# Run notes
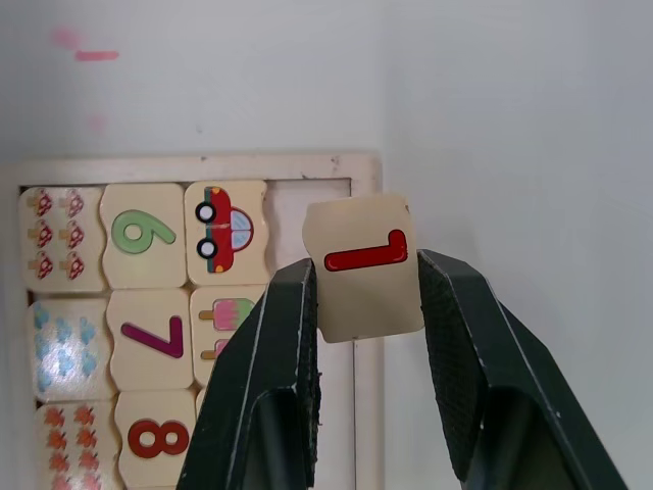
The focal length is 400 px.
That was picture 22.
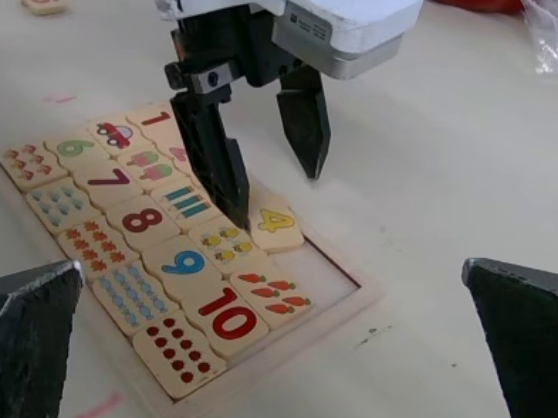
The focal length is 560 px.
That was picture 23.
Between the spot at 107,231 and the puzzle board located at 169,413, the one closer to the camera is the puzzle board located at 169,413.
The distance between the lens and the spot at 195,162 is 290 mm.
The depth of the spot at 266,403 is 229 mm.
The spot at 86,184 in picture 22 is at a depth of 137 mm.
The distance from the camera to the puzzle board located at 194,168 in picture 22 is 137 mm.
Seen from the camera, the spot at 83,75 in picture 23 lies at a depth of 394 mm.
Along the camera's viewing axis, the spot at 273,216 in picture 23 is 309 mm out.
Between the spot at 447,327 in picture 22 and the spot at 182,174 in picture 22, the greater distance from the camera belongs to the spot at 182,174 in picture 22.
